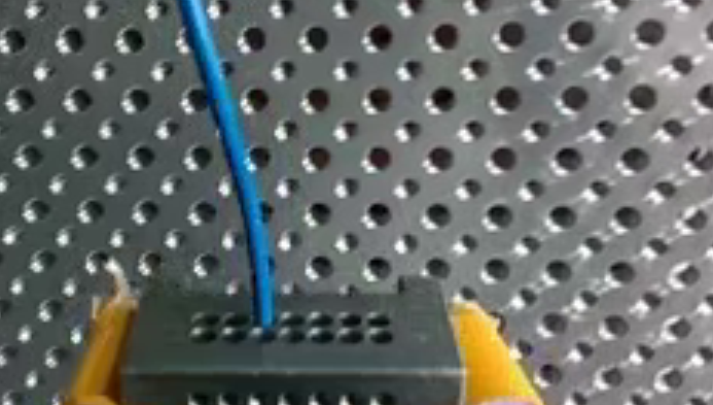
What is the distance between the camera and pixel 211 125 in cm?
30.6

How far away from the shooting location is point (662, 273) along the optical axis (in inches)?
12.53

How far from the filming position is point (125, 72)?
300 mm

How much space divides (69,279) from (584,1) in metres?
0.199

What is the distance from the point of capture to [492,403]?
0.115 m

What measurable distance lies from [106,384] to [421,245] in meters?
0.211

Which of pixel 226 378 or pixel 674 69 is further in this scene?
pixel 674 69

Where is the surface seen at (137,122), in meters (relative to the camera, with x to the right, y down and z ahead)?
(-0.073, -0.027, 0.306)

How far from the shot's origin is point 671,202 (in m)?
0.308

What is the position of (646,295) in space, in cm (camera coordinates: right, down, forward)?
(9.8, 3.1, 32.7)

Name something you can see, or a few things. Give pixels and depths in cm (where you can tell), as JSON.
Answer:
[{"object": "blue cable", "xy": [217, 63]}, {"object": "black connector", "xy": [291, 350], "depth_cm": 11.3}]

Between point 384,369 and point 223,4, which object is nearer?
point 384,369

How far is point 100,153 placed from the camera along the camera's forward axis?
31.1 centimetres

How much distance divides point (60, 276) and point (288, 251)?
0.085 metres

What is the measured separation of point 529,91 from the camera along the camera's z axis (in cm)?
29.7

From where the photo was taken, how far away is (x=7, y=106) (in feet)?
1.006

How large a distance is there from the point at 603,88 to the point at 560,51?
18 millimetres

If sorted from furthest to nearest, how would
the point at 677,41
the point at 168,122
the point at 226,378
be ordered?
the point at 168,122
the point at 677,41
the point at 226,378
